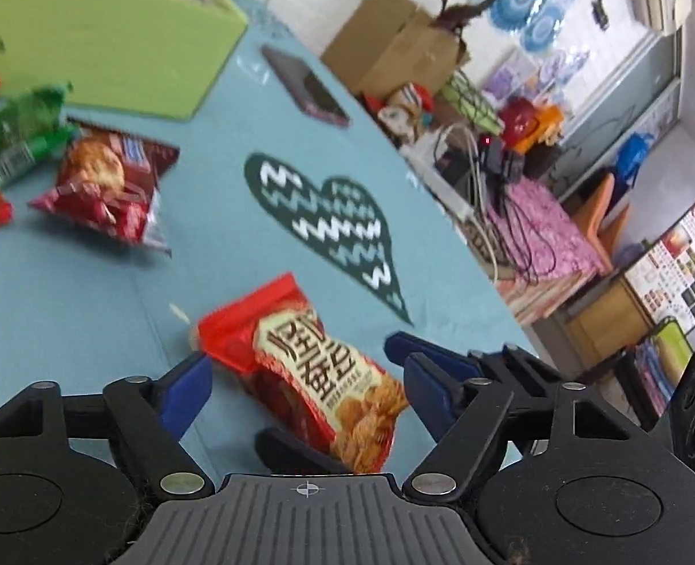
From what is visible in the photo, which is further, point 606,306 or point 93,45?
point 606,306

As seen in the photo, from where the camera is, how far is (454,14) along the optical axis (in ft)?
2.65

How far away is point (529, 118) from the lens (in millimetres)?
1501

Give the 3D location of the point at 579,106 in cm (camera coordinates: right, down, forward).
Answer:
(121.8, -88.1, 183.5)

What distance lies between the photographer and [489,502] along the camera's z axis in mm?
58

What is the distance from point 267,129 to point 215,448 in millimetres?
286

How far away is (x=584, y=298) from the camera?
8.440 ft

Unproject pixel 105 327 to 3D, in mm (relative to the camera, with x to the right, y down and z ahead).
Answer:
(-103, 20, 162)

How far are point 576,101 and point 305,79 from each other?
186.9cm

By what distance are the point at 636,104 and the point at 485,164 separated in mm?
2238

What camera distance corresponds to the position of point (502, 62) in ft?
4.15

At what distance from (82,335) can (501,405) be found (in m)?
0.16

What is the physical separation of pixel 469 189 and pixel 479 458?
2.762 ft

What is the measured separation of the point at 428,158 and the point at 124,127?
0.67m

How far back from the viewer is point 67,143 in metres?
0.18

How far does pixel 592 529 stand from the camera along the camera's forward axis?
0.158 feet

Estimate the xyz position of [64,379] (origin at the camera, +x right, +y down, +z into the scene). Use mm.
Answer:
(-108, 39, 136)

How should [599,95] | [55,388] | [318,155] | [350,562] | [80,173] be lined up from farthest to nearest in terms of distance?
[599,95], [318,155], [80,173], [55,388], [350,562]

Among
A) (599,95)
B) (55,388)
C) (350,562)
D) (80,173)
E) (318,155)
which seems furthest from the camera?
(599,95)

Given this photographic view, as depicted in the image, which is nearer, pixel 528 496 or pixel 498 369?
pixel 528 496

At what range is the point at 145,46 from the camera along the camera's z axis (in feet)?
0.71

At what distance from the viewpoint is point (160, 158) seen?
211mm

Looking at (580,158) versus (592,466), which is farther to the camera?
(580,158)
